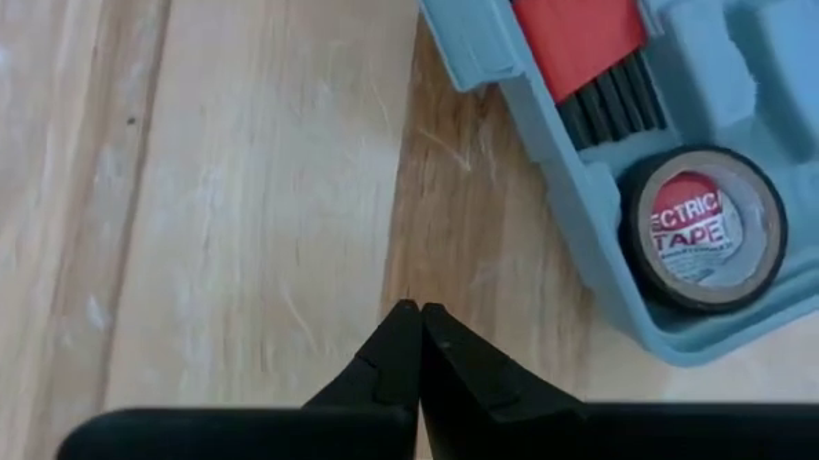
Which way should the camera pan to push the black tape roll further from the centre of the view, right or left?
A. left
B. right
A. left
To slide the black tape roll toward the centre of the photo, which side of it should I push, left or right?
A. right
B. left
A. right
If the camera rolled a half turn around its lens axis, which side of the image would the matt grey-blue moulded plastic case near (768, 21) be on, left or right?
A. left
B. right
A. left
